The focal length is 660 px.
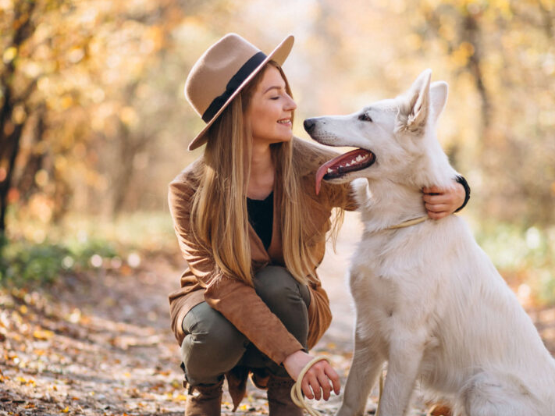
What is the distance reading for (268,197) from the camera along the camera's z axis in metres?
3.46

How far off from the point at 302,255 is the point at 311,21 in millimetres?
23299

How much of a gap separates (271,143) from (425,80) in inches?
33.9

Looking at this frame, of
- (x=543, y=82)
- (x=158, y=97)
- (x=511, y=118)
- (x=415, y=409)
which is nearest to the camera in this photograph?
(x=415, y=409)

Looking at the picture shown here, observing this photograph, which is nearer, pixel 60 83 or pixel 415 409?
pixel 415 409

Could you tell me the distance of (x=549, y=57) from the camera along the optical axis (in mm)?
8367

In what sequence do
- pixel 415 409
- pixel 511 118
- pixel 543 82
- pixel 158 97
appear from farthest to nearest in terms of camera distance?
pixel 158 97 → pixel 511 118 → pixel 543 82 → pixel 415 409

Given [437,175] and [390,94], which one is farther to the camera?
[390,94]

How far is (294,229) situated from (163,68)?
1245 centimetres

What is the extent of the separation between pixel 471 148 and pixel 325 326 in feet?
37.7

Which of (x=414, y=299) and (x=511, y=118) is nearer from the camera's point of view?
(x=414, y=299)

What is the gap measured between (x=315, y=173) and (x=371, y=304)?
29.6 inches

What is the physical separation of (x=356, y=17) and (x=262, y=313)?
1704cm

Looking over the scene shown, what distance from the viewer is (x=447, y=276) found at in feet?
10.3

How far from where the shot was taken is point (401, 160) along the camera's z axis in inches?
128

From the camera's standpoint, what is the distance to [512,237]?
11.3 metres

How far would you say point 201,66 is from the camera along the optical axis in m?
3.24

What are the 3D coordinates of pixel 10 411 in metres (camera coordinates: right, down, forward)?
(-1.35, 1.03, 3.34)

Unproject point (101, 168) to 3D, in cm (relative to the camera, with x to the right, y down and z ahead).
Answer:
(-420, -95, 1586)

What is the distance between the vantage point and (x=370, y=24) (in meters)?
16.4

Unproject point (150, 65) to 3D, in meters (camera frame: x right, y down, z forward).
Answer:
(-2.39, -2.68, 12.45)

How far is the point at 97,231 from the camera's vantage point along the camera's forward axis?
36.3ft

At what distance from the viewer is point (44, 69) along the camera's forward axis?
7787 millimetres
